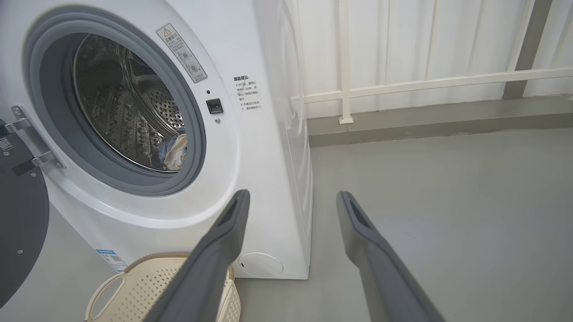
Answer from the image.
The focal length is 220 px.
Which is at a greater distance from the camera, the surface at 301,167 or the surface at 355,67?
the surface at 355,67

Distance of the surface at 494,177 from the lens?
75.7 centimeters

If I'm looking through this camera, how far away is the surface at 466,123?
103.1 centimeters

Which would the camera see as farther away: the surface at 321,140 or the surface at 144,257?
the surface at 321,140

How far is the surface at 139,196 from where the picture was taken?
46.8 centimeters

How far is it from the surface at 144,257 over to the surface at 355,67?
111.5 centimeters

